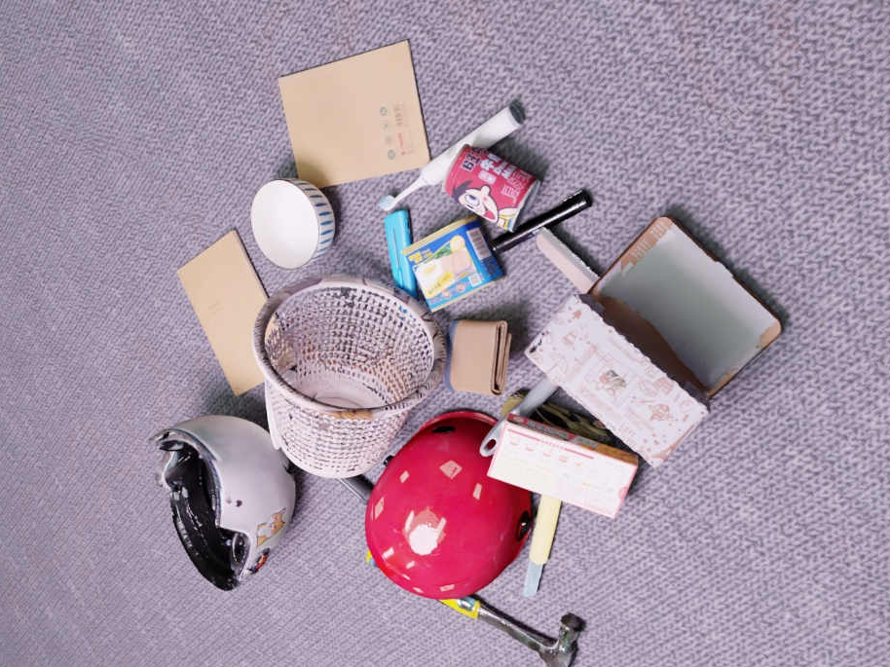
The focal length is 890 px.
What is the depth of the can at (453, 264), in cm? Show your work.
Edge pixels: (416, 281), (490, 246)
Actual size across the line of sight ≈ 9.8 cm
Size in pixels = √((490 − 416)² + (281 − 246)²) = 82 px
Depth = focal length × actual size / size in pixels = 890 × 9.8 / 82 = 106.4 cm
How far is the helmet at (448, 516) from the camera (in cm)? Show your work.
Edge pixels: (451, 410), (450, 598)
Actual size across the line of sight ≈ 23.2 cm
Size in pixels = √((451 − 450)² + (598 − 410)²) = 188 px
Depth = focal length × actual size / size in pixels = 890 × 23.2 / 188 = 109.8 cm
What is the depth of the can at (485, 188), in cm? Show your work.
Edge pixels: (450, 165), (526, 207)
Actual size across the line of sight ≈ 9.7 cm
Size in pixels = √((526 − 450)² + (207 − 165)²) = 87 px
Depth = focal length × actual size / size in pixels = 890 × 9.7 / 87 = 99.2 cm
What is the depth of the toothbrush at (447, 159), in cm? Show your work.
Edge pixels: (380, 208), (523, 110)
Actual size across the line of sight ≈ 20.5 cm
Size in pixels = √((523 − 380)² + (208 − 110)²) = 173 px
Depth = focal length × actual size / size in pixels = 890 × 20.5 / 173 = 105.5 cm
